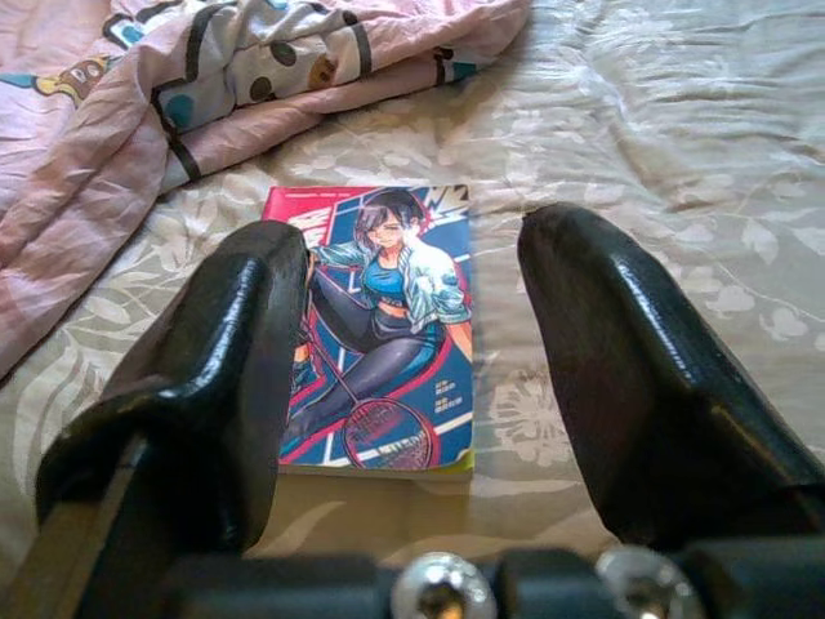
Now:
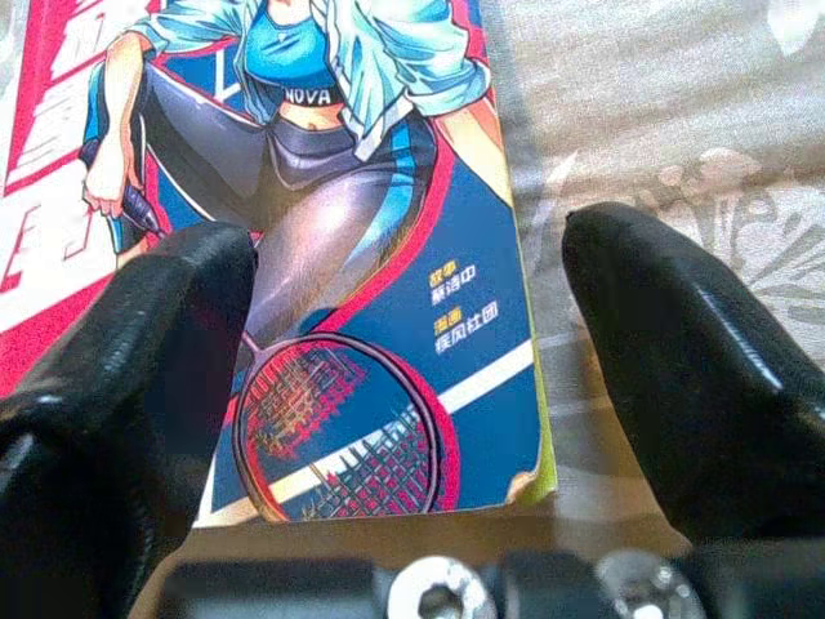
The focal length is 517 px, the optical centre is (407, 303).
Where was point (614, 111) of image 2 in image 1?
[517, 337]
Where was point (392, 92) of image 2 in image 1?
[429, 309]
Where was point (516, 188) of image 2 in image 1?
[474, 359]
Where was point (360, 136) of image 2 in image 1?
[413, 323]
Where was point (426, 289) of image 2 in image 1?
[433, 388]
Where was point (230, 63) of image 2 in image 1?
[357, 278]
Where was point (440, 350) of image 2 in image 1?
[436, 411]
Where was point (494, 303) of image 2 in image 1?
[460, 397]
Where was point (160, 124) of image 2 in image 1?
[319, 295]
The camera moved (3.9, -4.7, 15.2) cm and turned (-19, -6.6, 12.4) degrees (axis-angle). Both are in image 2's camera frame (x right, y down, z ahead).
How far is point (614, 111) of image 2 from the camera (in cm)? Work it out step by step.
Match in image 1: (517, 337)
Lens distortion: small
Corrected for the turn = (517, 337) rotated by (19, 6.6, -12.4) degrees = (573, 128)
Disparity in x = 573 - 614 = -41 px
Pixels from centre = 573 - 407 = 166 px
Depth = (focal length * move right - pixels from centre * move ahead) / disparity = (517 * 3.9 - 166 * 15.2) / (-41) = (2016.3 - 2523.2) / (-41) = -506.9 / (-41) = 12.4 cm
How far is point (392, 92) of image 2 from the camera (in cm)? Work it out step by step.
Match in image 1: (429, 309)
Lens distortion: small
Corrected for the turn = (429, 309) rotated by (19, 6.6, -12.4) degrees = (474, 120)
Disparity in x = 474 - 392 = 82 px
Pixels from centre = 474 - 407 = 67 px
Depth = (focal length * move right - pixels from centre * move ahead) / disparity = (517 * 3.9 - 67 * 15.2) / 82 = (2016.3 - 1018.4) / 82 = 997.9 / 82 = 12.2 cm
